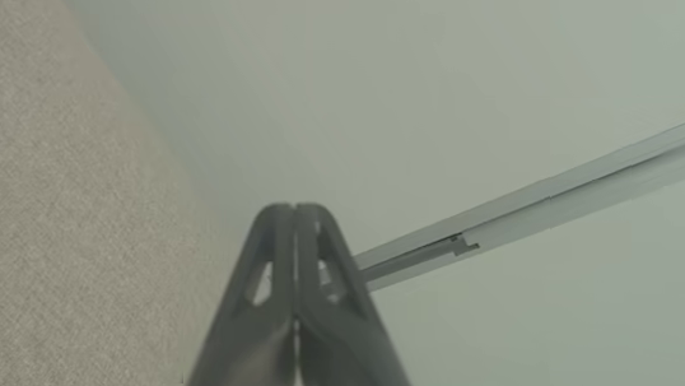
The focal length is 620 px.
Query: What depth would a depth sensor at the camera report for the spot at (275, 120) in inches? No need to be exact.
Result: 28 inches
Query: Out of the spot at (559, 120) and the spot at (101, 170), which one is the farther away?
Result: the spot at (559, 120)
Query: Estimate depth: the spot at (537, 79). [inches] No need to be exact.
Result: 27 inches
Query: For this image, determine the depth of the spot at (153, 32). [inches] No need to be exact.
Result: 26 inches
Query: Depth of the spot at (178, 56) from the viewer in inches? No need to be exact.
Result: 27 inches
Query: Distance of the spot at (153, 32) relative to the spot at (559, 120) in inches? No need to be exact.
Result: 18 inches
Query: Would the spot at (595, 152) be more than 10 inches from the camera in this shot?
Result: yes
